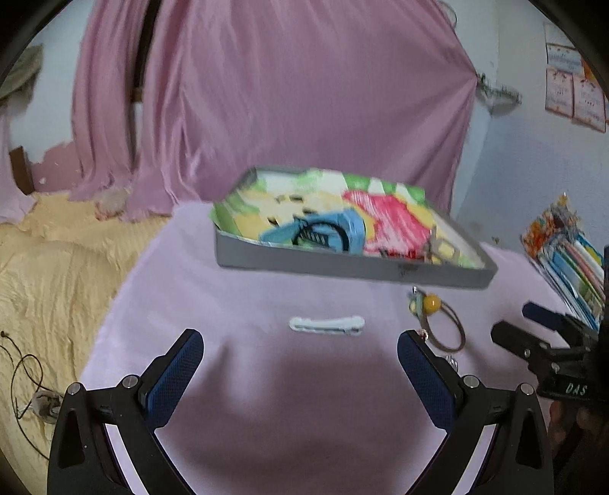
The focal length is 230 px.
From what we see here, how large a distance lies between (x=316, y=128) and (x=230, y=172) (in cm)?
40.1

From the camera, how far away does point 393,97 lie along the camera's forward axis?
0.783 metres

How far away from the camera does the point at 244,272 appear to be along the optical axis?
0.685 feet

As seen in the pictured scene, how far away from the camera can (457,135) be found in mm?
869

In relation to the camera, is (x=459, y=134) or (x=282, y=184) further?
(x=459, y=134)

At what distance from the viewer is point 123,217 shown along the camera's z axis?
75.3 centimetres

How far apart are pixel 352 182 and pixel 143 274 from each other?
0.359 metres

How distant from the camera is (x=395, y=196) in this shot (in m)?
0.404

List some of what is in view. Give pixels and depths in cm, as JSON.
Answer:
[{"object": "white hair clip", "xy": [326, 326], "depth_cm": 17.2}]

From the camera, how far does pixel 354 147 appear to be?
0.916 m

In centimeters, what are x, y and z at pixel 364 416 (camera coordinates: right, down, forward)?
(3.9, 9.4, 12.0)

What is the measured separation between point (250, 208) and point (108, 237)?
2.493 ft

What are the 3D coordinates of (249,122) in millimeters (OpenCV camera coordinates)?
(-206, -569, 793)

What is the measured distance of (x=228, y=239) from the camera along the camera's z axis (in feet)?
0.625

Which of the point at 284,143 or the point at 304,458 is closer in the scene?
the point at 304,458

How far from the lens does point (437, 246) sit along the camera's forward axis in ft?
0.794

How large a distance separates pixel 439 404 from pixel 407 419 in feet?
0.265

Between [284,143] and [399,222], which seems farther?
[284,143]
